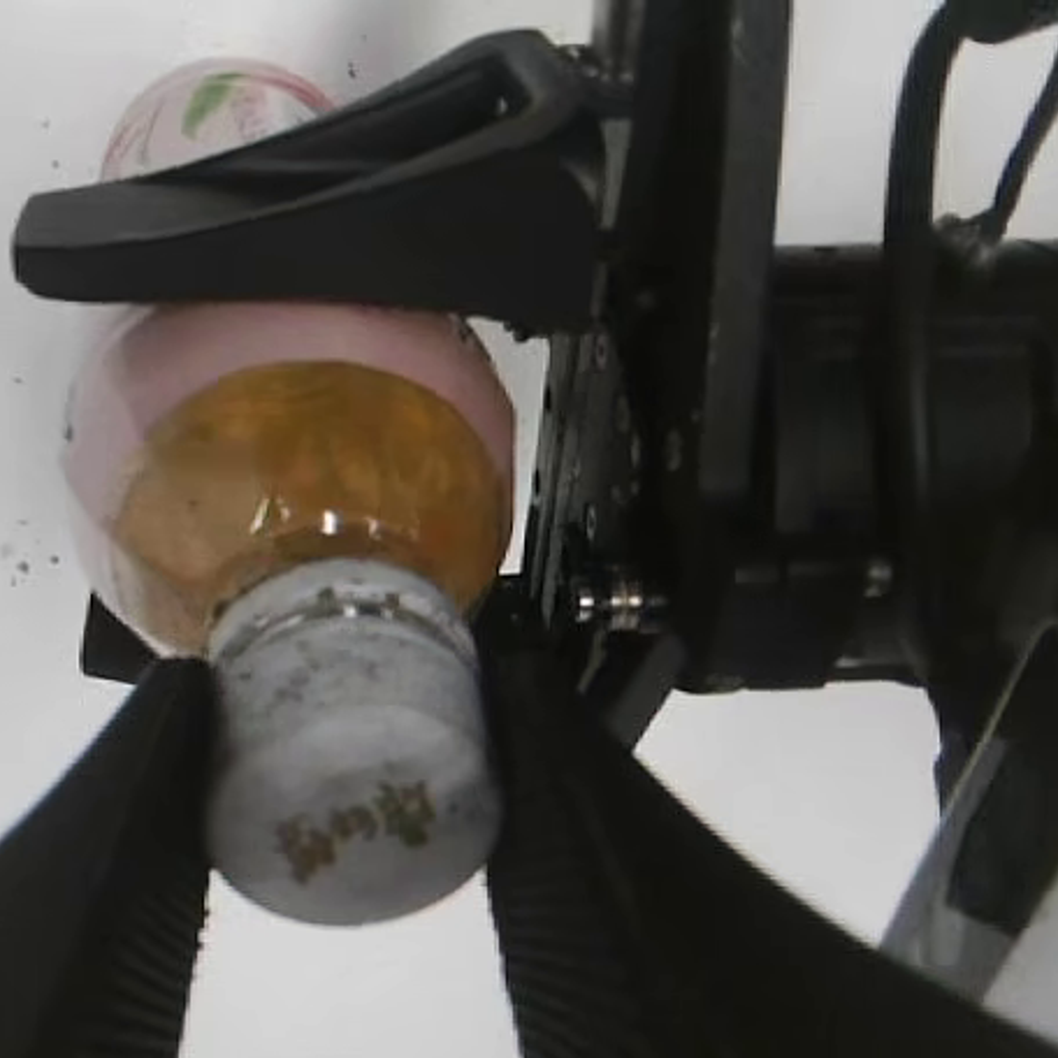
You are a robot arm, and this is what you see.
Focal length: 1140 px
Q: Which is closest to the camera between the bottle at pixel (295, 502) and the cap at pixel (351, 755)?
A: It's the cap.
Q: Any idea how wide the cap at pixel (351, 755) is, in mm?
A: The cap at pixel (351, 755): about 25 millimetres.
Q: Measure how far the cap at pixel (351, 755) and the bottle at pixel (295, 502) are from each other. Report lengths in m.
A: Best guess: 0.035 metres.
